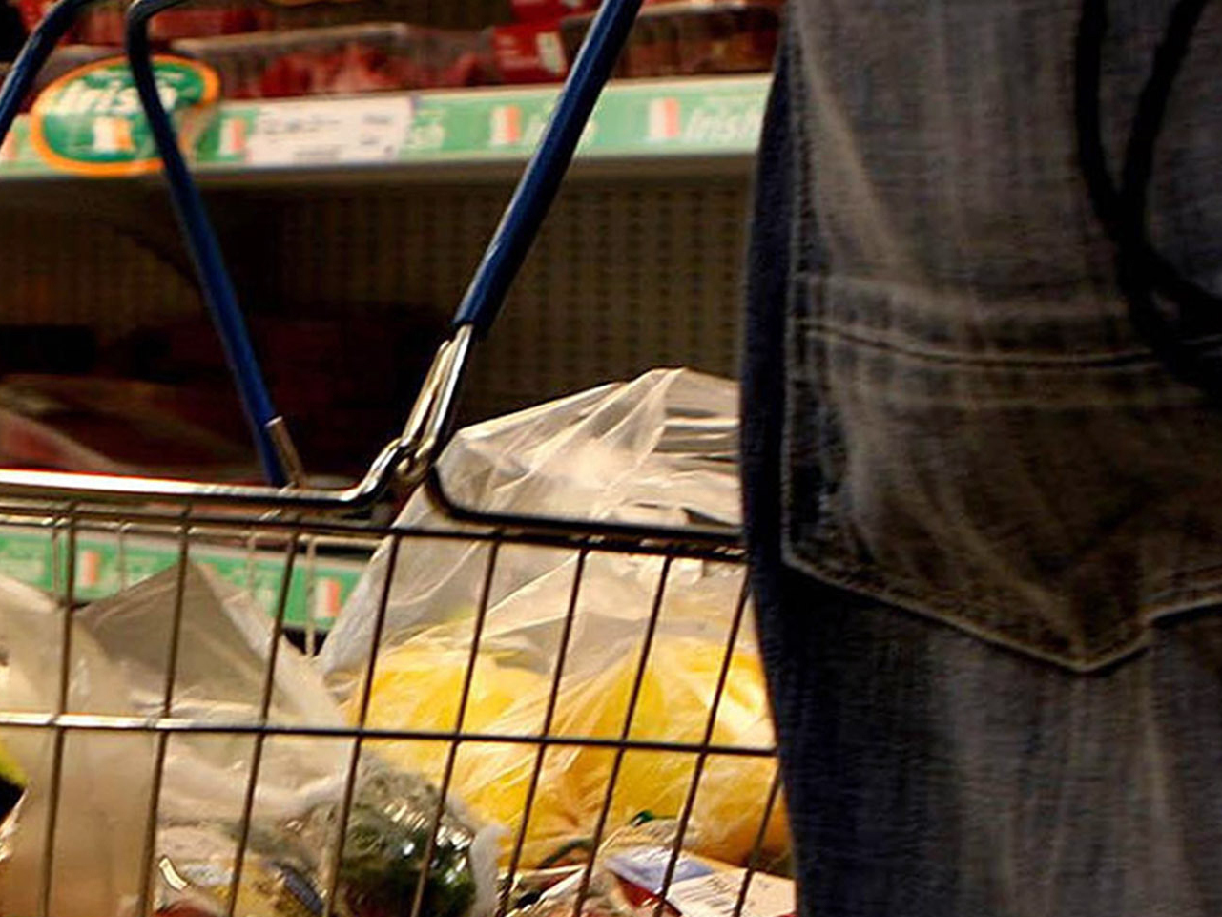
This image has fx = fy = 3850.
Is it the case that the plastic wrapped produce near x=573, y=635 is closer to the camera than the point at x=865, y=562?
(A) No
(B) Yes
A
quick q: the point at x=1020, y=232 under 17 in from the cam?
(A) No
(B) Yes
A
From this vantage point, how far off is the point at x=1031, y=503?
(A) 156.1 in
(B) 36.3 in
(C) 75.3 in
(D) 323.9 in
B
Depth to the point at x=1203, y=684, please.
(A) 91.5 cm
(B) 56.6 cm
A
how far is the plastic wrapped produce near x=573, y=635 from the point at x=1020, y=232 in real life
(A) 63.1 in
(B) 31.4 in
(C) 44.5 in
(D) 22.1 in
D
